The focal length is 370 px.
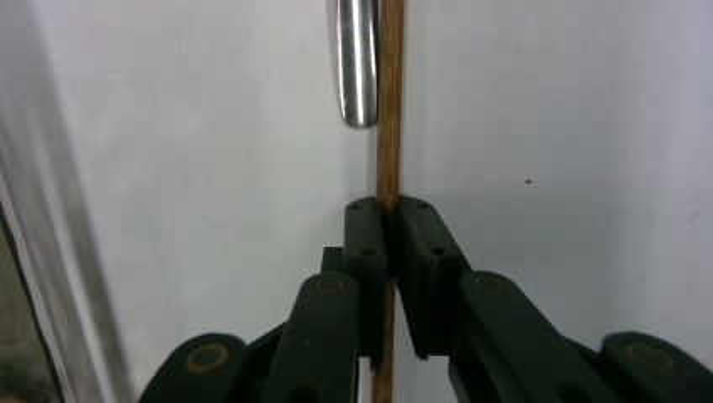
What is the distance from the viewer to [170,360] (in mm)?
55

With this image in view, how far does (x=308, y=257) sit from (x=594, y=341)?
95 mm

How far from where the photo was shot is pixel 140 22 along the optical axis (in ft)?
0.317

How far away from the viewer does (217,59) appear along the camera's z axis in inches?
3.88

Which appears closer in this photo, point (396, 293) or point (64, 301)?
point (396, 293)

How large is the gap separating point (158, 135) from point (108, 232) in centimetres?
3.6

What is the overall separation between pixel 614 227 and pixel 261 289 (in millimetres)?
108

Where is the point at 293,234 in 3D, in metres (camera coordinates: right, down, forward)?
(-0.019, 0.010, 0.110)

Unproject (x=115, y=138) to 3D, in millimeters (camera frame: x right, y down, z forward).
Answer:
(-70, -18, 104)

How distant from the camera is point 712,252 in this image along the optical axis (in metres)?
0.108

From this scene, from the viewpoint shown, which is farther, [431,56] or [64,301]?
[64,301]

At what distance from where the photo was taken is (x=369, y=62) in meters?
0.097

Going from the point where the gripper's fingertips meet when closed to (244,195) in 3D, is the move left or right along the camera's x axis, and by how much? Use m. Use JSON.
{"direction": "left", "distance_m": 0.043}

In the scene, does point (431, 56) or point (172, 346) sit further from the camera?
point (172, 346)

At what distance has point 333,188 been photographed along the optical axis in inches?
4.19

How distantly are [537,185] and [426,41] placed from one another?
0.051 metres

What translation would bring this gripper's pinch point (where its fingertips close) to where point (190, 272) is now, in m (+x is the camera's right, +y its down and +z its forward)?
(-0.062, 0.015, 0.001)

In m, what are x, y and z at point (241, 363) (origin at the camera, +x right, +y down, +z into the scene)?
(-0.017, 0.024, 0.055)

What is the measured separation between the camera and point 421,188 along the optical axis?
103mm

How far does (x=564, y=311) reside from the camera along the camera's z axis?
114 millimetres

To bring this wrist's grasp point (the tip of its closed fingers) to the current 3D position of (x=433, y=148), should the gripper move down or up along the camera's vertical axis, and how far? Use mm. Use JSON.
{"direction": "up", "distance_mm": 22}

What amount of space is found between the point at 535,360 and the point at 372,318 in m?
0.032

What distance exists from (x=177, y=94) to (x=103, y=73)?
0.069 feet

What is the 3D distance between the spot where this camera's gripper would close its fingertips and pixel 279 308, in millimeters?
43

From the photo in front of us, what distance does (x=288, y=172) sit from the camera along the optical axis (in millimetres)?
105
